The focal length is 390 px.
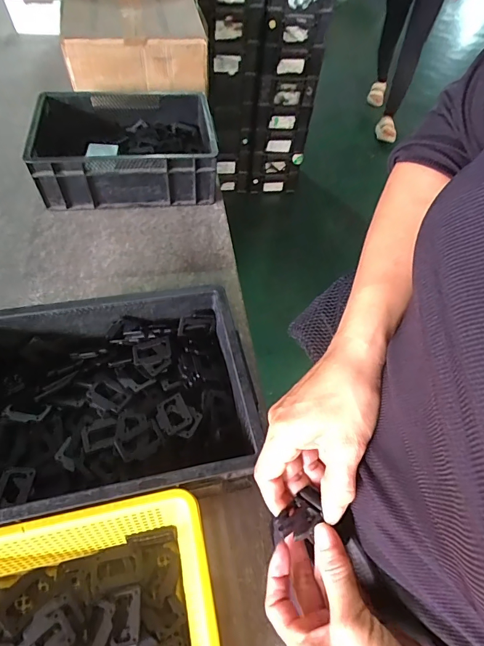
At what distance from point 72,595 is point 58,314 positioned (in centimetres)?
30.9

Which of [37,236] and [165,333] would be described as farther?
[37,236]

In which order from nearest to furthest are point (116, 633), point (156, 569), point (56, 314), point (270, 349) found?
point (116, 633), point (156, 569), point (56, 314), point (270, 349)

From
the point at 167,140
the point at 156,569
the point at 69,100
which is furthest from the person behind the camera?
the point at 167,140

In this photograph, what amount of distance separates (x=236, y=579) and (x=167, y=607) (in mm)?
76

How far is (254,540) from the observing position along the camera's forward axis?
0.449 meters

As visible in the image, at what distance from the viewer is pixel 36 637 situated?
37.8cm

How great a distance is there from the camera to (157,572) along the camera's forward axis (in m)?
0.426

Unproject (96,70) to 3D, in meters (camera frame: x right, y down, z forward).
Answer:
(-0.321, -0.556, 0.856)

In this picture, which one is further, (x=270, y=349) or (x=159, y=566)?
(x=270, y=349)

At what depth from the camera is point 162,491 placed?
0.381 m

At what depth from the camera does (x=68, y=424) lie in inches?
18.15

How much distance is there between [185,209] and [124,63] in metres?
0.375

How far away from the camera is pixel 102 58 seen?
816 millimetres

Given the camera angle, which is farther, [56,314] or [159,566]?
[56,314]

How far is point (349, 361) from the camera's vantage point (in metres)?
0.255

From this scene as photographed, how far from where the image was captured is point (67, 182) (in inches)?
27.32

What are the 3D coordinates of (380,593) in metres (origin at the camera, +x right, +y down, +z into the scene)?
(0.095, 0.186, 0.267)

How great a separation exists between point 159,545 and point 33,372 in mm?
263

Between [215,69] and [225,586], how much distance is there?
1.730 m

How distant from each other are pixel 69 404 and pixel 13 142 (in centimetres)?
75.0

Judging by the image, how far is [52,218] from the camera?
73.0 centimetres

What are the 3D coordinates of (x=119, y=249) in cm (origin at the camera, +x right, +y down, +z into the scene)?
(-22.9, -13.8, 72.6)
